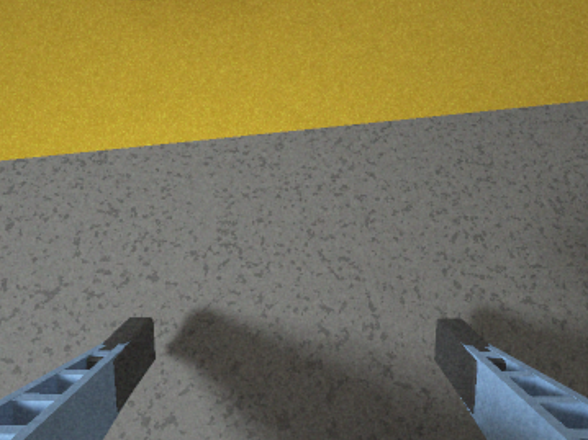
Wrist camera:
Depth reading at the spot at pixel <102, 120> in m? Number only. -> 1.139
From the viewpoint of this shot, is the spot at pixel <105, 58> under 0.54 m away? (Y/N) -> N
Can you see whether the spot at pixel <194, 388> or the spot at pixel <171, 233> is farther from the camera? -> spot at pixel <171, 233>
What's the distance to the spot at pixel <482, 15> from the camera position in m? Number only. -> 1.558
